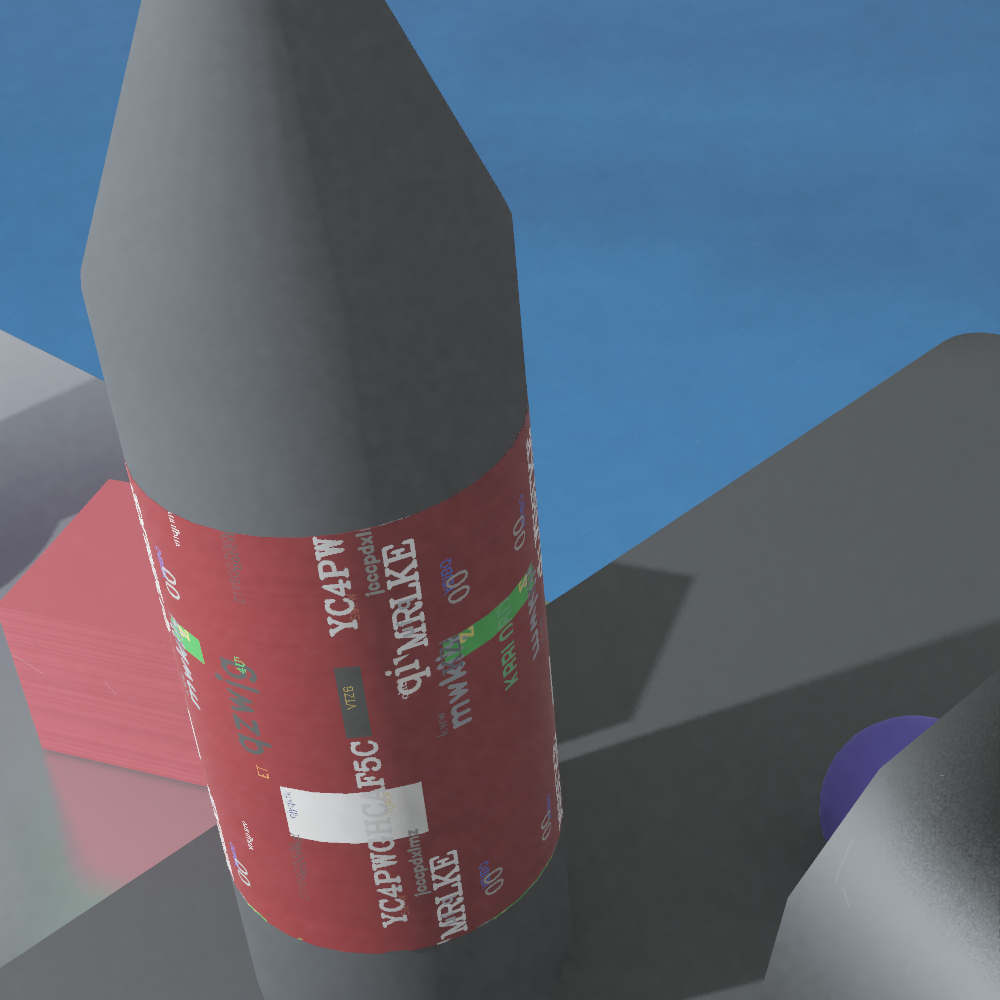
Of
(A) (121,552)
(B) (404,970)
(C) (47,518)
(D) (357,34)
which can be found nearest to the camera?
(D) (357,34)

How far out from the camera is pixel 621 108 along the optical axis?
228.8cm

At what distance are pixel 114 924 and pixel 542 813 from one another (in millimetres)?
124

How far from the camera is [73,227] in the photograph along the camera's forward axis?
7.022 feet

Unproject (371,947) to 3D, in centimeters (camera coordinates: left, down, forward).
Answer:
(2.7, 9.3, 36.4)

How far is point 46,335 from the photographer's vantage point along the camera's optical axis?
1.937 metres

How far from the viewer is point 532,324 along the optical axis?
1.874 m

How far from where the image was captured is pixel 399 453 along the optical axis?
294 millimetres

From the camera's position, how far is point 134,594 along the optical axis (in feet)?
1.474

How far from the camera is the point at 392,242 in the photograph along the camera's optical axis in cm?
27.9

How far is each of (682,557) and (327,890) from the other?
0.660 feet

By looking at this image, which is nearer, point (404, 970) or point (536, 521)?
point (536, 521)

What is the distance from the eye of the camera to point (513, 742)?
0.350m

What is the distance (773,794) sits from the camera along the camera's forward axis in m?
0.446

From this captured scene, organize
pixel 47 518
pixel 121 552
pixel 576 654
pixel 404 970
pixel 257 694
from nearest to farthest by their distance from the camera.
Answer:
pixel 257 694
pixel 404 970
pixel 121 552
pixel 576 654
pixel 47 518

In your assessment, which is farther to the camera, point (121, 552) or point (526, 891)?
point (121, 552)

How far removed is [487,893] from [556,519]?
48.70 inches

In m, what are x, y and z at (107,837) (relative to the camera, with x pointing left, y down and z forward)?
(0.101, 0.087, 0.453)

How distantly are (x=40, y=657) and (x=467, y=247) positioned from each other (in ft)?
0.716

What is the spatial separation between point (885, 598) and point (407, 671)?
221mm

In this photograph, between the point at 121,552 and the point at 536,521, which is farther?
the point at 121,552

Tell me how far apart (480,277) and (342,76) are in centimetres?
4.0

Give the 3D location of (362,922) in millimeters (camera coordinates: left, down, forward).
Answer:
(28, 86, 360)
